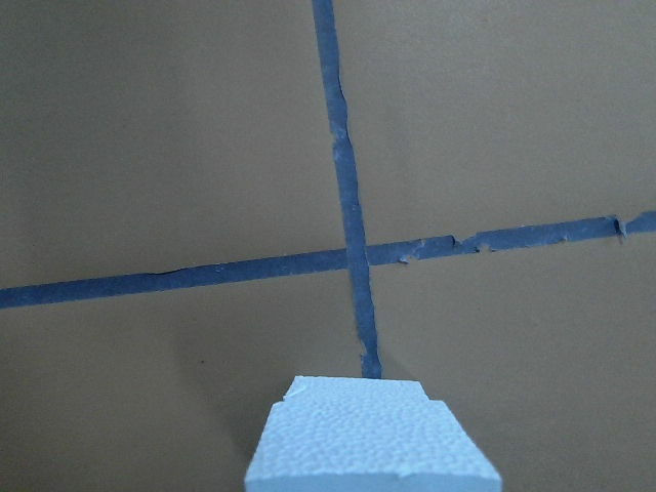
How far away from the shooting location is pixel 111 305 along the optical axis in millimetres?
235

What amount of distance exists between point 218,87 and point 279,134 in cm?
3.8

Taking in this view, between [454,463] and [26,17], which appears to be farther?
[26,17]

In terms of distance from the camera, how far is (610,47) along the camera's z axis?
228mm

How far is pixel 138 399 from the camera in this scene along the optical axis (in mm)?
233

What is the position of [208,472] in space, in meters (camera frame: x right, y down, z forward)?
(-0.058, 0.108, 0.231)

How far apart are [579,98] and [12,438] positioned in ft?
1.060

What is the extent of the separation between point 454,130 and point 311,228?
0.275 feet

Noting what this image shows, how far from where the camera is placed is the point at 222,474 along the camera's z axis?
231 millimetres

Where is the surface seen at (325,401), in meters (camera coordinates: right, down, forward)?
(-0.001, 0.057, 0.178)

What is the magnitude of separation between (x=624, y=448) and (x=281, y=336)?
0.171 meters

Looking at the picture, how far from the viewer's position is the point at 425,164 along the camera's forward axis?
0.230m

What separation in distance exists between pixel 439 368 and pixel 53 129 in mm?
223

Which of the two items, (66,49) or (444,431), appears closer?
(444,431)

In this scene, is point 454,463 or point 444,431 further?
point 444,431

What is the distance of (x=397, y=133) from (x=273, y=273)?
0.297ft

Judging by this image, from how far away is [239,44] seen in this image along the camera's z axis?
235 millimetres

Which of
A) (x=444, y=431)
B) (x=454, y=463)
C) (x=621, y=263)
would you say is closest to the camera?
(x=454, y=463)

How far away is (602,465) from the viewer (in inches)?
8.83

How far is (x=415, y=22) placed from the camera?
9.13 inches

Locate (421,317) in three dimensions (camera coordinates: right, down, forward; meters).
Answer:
(0.045, 0.033, 0.229)

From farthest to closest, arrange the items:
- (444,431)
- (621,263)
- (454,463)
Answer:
(621,263)
(444,431)
(454,463)

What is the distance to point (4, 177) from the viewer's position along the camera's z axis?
0.238 metres
